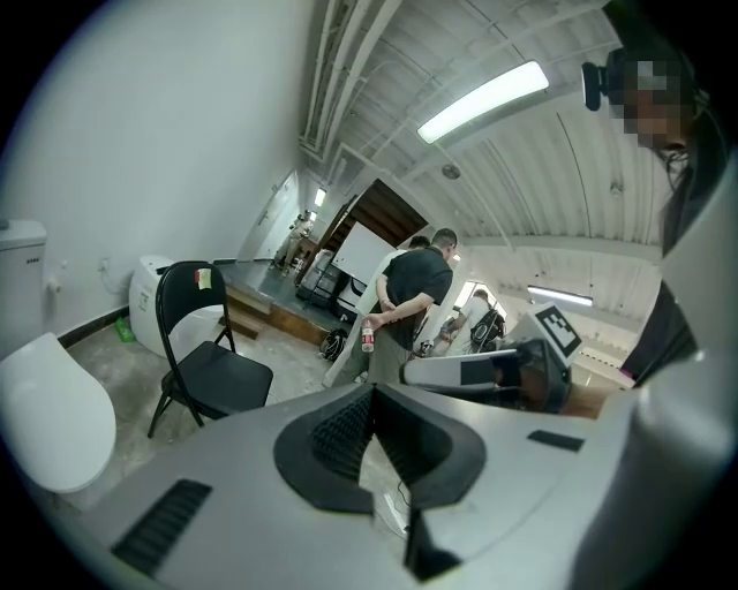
the spot at <506, 281> range from camera: 3.72 m
the spot at <269, 262> z-depth: 4.85 m
the spot at <251, 219> distance to camera: 2.40 m
shallower of the spot at <483, 280> and the spot at <407, 159>: the spot at <407, 159>
viewer distance to the spot at <275, 305>: 2.11 m
the spot at <317, 360> camera distance: 2.03 m
measured distance the spot at <269, 262> to the spot at <275, 305>: 3.55 m
